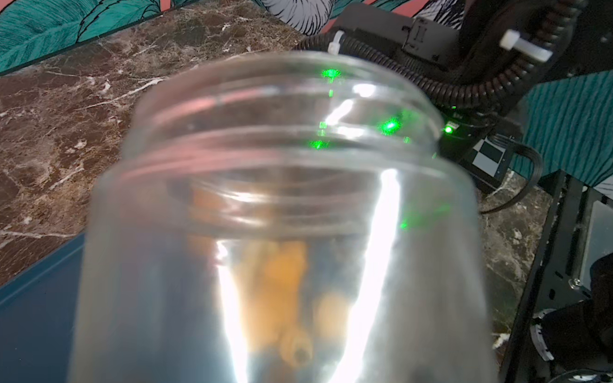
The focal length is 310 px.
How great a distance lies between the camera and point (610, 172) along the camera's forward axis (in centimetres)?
54.2

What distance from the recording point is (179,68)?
0.502 metres

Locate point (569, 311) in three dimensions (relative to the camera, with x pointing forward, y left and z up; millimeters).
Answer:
(353, -275, -119)

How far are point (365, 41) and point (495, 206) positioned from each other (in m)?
0.386

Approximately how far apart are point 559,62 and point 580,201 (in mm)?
487

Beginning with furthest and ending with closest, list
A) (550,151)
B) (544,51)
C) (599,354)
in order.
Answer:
(550,151), (599,354), (544,51)

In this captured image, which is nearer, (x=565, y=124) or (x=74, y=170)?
(x=74, y=170)

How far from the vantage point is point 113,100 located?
43.1 centimetres

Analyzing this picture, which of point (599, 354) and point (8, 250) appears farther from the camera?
point (599, 354)

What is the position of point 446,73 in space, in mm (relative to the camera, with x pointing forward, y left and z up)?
(200, -83, 66)

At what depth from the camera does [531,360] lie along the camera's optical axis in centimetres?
36.2

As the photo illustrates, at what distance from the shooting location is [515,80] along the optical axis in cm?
16.8

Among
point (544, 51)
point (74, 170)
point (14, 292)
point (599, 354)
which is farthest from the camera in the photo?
point (74, 170)

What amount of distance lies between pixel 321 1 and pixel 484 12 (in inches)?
22.51

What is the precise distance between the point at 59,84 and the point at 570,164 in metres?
0.808

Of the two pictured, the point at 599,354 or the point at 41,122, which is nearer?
the point at 599,354

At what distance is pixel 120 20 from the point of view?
21.74 inches

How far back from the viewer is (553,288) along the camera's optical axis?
42.8 centimetres

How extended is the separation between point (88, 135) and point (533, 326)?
0.589 meters

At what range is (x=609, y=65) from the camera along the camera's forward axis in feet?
0.557

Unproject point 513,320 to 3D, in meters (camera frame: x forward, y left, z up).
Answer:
(0.393, -0.245, -0.146)

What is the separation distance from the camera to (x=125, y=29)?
0.526 meters

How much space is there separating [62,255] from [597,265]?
52.8 cm
